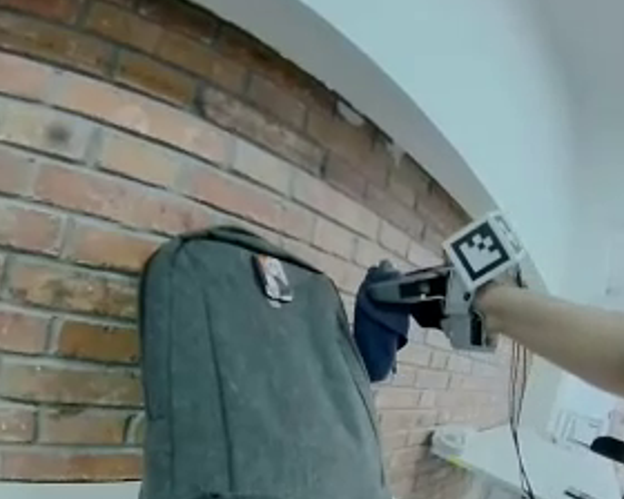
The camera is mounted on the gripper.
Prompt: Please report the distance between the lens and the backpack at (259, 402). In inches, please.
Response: From the lens, the backpack at (259, 402) is about 10.0 in away.

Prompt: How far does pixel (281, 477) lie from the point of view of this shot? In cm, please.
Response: In this image, the depth of pixel (281, 477) is roughly 21.4 cm.

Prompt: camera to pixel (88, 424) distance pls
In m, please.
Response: The z-distance from the camera to pixel (88, 424) is 0.312 m.

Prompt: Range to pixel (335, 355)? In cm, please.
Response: Seen from the camera, pixel (335, 355) lies at a depth of 37.0 cm.

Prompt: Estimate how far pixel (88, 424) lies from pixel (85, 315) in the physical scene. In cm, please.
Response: The real-world distance between pixel (85, 315) and pixel (88, 424) is approximately 14.5 cm.

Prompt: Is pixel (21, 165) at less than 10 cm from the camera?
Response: No.

